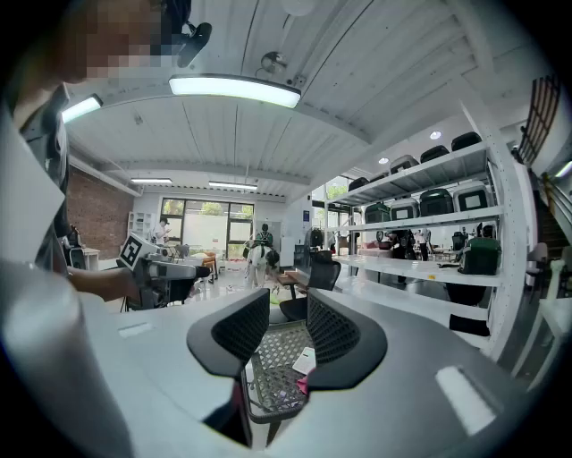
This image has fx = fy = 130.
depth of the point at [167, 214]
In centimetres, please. It's roughly 406.7 centimetres from the lens.
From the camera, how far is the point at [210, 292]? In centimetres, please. Somewhere near 267.8 centimetres.
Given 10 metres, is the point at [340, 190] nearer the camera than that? Yes
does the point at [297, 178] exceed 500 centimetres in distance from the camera No
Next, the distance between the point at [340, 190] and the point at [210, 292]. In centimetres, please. That's roughly 750.2 centimetres.
